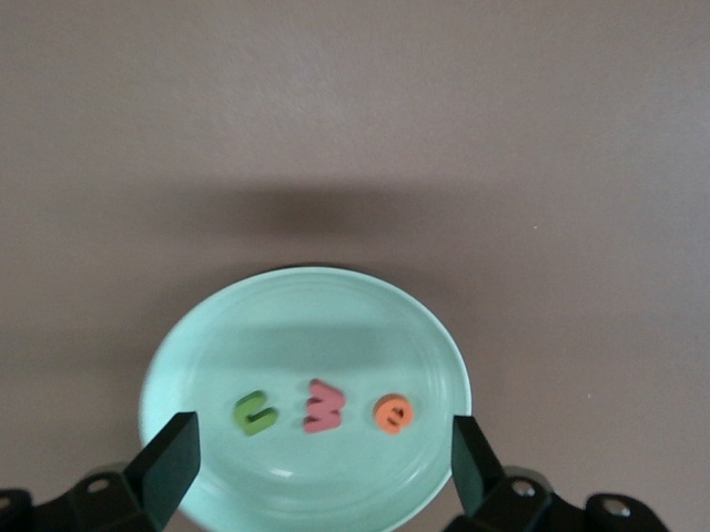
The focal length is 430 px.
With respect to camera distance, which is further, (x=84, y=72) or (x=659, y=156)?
(x=659, y=156)

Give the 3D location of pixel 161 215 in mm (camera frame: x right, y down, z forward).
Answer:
(-114, -30, 247)

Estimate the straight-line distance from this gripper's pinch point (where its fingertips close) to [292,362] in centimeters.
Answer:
11.2

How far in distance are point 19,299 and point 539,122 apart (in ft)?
1.070

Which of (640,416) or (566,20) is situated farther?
(640,416)

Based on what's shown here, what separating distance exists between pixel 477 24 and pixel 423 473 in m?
0.278

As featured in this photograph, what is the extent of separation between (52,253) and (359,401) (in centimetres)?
20.6

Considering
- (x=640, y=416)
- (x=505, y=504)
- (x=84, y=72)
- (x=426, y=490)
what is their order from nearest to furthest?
(x=505, y=504), (x=84, y=72), (x=426, y=490), (x=640, y=416)

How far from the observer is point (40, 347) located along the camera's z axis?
260 mm

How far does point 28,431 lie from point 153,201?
0.175 metres

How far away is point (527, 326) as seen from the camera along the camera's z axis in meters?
0.285

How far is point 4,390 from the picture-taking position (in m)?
0.265

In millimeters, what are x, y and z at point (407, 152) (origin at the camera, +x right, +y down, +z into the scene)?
(29, -67, 251)

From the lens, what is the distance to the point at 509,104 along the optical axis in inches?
9.80

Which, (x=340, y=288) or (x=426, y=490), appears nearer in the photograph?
(x=340, y=288)

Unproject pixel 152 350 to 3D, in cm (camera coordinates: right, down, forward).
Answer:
(-12.8, 5.2, 26.7)

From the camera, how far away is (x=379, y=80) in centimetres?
23.9

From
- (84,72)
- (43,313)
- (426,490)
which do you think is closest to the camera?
(84,72)

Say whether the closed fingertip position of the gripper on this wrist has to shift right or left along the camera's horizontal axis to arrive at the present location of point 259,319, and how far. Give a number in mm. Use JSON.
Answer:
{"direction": "left", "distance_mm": 49}

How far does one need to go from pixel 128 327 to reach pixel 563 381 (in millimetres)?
290

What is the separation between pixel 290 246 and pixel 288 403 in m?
0.103

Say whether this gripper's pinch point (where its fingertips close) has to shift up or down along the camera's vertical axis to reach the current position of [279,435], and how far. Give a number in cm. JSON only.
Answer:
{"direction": "down", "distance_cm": 5.1}

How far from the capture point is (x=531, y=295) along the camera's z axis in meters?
0.280

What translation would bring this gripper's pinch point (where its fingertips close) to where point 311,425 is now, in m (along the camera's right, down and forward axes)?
(-0.019, 0.042, 0.113)

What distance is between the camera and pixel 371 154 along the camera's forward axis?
24.9 centimetres

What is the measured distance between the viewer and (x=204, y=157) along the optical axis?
242mm

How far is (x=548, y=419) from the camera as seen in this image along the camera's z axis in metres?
0.305
